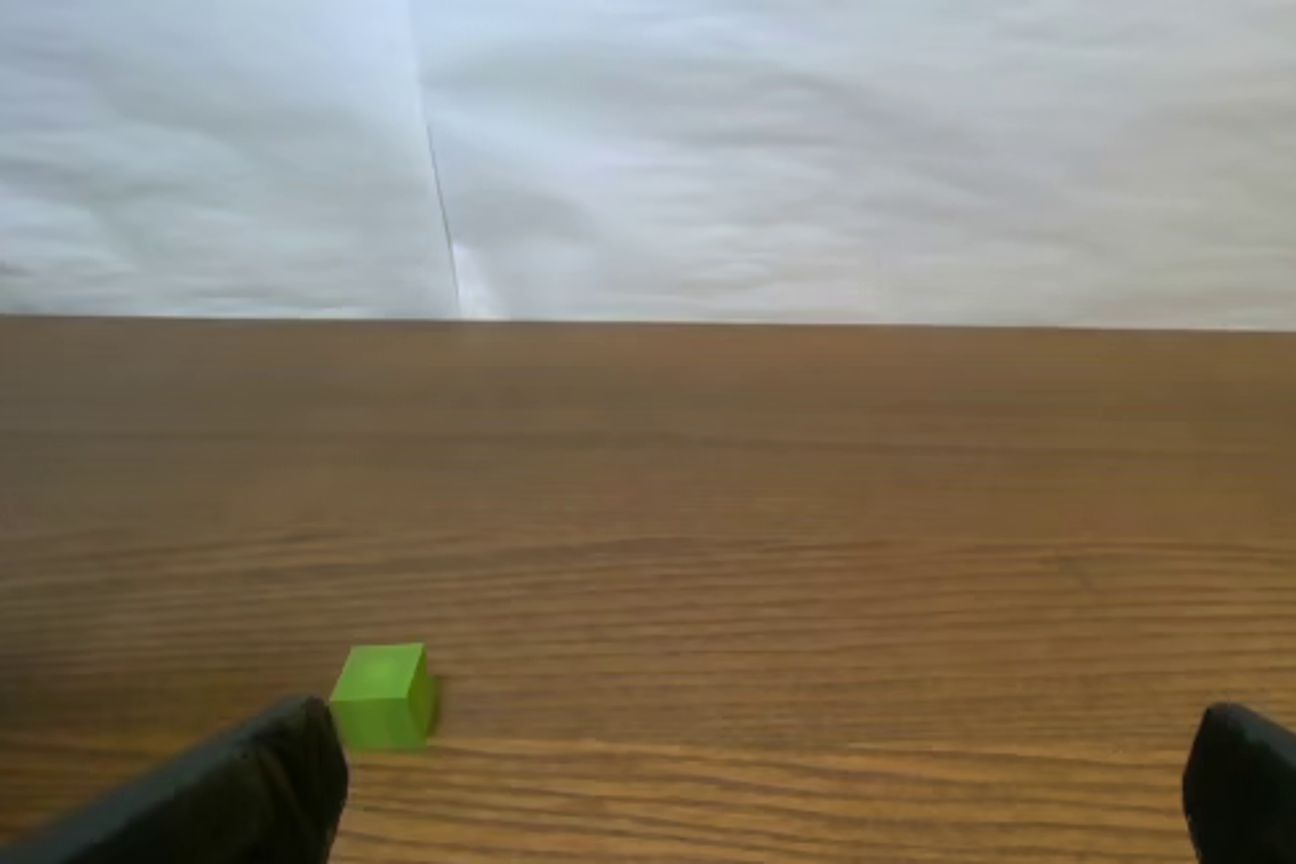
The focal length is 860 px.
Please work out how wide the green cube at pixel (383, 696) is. Approximately 1.4 inches.
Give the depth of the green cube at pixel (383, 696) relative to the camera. Approximately 11.6 inches.
